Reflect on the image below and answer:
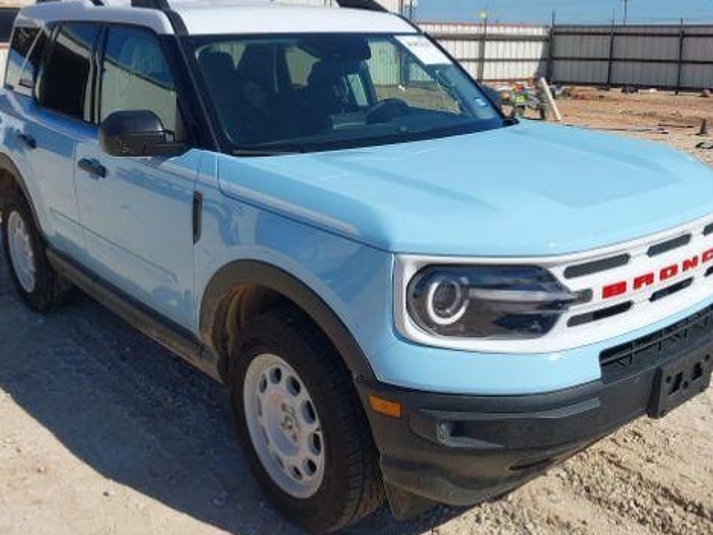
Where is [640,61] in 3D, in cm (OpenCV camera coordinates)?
(1071, -776, 2999)

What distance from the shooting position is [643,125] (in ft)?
59.3

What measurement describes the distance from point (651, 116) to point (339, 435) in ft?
64.5

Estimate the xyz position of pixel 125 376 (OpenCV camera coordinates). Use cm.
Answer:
(-130, 61, 463)

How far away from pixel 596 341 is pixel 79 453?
8.15 feet

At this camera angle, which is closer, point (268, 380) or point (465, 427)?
point (465, 427)

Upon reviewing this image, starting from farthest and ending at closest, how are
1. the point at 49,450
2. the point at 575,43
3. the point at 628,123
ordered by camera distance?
the point at 575,43
the point at 628,123
the point at 49,450

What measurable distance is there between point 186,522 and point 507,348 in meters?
1.60

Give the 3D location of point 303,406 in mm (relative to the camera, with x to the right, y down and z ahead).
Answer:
(-198, 519, 3048)

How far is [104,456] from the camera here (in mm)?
3809

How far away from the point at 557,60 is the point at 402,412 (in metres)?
31.8

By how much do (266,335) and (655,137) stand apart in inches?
555

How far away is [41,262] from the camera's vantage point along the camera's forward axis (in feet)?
17.4

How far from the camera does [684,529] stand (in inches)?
123

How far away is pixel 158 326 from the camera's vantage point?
3864 millimetres

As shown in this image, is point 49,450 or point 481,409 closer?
point 481,409

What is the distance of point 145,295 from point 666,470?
8.35 feet

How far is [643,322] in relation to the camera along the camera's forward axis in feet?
9.00

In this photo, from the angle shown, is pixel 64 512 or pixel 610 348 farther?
pixel 64 512

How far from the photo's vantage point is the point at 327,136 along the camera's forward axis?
3535mm

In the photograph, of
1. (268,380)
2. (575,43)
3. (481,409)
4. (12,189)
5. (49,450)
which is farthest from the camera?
(575,43)

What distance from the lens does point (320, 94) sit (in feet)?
12.3

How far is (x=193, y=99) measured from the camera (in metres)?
3.45
